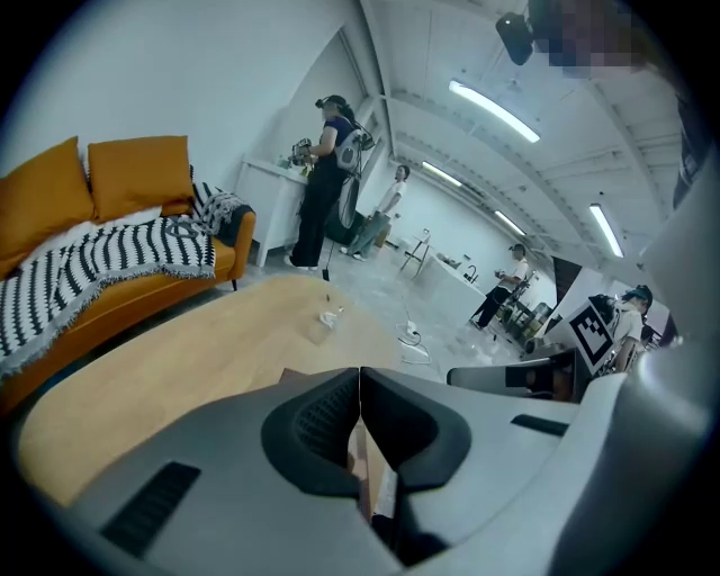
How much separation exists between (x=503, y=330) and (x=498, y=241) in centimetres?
283.0

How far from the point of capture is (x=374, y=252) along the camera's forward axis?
3992 millimetres

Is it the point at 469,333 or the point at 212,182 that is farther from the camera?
the point at 469,333

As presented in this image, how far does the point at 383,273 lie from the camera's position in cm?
288.9

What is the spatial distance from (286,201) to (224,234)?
67.3 cm

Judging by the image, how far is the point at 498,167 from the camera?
2578 millimetres

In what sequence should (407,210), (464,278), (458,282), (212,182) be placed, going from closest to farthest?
(212,182), (458,282), (464,278), (407,210)

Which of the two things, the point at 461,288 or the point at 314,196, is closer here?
the point at 314,196

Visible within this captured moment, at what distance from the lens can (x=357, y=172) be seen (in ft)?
4.22

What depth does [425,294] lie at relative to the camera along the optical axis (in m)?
2.88

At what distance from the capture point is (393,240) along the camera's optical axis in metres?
5.43

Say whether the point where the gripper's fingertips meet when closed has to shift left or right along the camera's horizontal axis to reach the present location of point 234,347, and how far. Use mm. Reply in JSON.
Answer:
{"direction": "left", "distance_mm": 262}

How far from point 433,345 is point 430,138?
14.671 ft

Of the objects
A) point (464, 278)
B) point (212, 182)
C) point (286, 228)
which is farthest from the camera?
point (464, 278)

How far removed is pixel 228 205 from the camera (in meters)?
0.69

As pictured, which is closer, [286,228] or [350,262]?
[286,228]

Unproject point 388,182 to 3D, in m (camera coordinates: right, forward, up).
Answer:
(0.978, 4.960, 3.232)

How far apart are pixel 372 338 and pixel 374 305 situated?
1.27m

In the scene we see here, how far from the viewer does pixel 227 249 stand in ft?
2.38

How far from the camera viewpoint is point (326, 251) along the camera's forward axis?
254.1 cm

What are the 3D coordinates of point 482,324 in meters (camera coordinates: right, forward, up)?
(2.376, 2.812, -0.787)

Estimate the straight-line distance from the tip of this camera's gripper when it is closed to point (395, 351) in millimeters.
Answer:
458

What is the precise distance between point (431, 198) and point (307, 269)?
15.793 ft

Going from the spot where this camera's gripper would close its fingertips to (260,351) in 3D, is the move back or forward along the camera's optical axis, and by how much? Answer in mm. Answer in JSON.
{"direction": "forward", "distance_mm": 209}

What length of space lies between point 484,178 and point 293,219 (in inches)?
191.80

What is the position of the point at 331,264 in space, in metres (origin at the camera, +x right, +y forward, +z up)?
(-0.345, 2.174, 0.242)

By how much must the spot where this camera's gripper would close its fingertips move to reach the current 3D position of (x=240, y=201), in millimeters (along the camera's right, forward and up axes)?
(-619, 624, 478)
